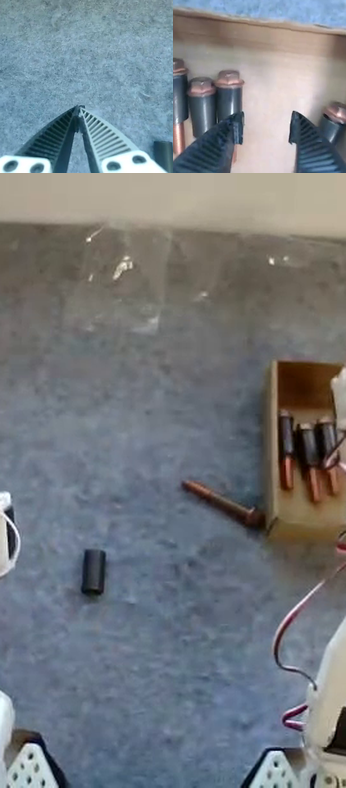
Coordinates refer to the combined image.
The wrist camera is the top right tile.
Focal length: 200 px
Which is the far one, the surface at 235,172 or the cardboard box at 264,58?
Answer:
The surface at 235,172.
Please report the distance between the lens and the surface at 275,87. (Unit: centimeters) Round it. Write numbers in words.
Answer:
Fifteen centimetres.
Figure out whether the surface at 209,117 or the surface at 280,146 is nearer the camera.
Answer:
The surface at 209,117.
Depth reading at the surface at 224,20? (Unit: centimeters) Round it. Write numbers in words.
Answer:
Fourteen centimetres.
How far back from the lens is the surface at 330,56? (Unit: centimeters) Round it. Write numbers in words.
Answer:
Fourteen centimetres.
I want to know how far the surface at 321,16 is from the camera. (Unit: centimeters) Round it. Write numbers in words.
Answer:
Fourteen centimetres.
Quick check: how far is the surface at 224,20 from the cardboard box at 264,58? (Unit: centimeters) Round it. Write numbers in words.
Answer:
Four centimetres.
